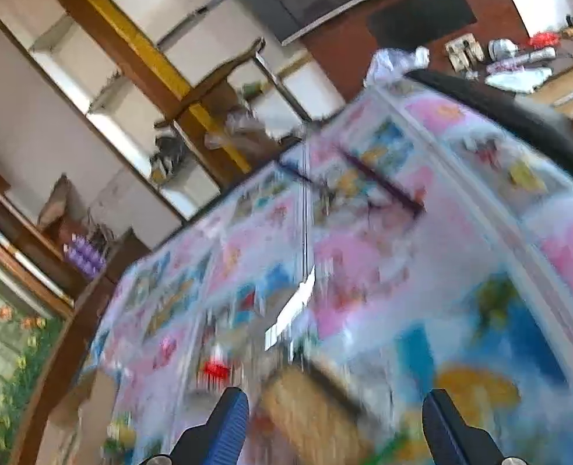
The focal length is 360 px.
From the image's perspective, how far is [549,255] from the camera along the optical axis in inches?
5.91

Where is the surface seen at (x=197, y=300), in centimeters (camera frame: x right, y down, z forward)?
(-10.9, 7.9, 42.2)

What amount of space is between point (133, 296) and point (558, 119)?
72.2 cm

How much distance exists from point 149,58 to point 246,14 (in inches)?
17.91

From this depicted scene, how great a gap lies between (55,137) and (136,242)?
30.24 inches

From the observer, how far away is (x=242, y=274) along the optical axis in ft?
1.284

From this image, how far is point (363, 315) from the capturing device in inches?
8.82

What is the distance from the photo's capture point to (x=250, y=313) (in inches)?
12.58

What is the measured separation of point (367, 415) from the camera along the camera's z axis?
14.4cm

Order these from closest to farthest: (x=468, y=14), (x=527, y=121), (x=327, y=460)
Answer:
(x=327, y=460)
(x=527, y=121)
(x=468, y=14)

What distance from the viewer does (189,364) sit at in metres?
0.327

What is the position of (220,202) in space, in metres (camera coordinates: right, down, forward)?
(-0.127, -0.060, 0.686)

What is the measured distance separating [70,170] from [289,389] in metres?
1.974

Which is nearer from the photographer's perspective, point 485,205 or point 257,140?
point 485,205

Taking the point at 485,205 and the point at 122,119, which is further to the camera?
the point at 122,119

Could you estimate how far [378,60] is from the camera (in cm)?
139.9

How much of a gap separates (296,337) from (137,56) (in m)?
1.601

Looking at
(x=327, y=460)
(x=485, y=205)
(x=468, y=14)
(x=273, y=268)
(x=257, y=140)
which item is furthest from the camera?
(x=468, y=14)

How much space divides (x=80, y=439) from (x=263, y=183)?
18.44 inches

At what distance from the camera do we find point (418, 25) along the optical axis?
1382 mm

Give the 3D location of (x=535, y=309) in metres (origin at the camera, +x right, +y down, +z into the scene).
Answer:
(0.118, 0.032, 0.138)

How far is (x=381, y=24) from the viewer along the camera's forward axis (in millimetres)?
1390

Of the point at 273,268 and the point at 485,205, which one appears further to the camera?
the point at 273,268
